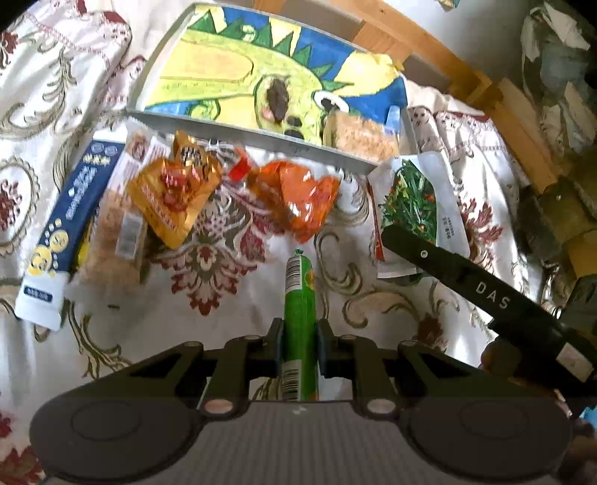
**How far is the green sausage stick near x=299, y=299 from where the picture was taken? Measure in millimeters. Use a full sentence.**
From the viewpoint of this photo, the green sausage stick near x=299, y=299 is 143 millimeters away.

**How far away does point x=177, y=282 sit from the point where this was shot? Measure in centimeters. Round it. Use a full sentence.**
Relative to the camera, point x=177, y=282 sits at a depth of 19 centimeters.

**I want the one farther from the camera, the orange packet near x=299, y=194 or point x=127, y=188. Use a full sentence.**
Comparing the orange packet near x=299, y=194 with point x=127, y=188, the object at greater depth is the orange packet near x=299, y=194.

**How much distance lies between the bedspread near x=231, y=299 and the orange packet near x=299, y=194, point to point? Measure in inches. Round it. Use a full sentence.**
The bedspread near x=231, y=299 and the orange packet near x=299, y=194 sit about 4 inches from each other.

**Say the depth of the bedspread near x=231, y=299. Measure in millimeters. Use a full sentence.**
The distance between the lens and the bedspread near x=231, y=299 is 209 millimeters.

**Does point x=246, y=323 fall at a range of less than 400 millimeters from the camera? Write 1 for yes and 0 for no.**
1

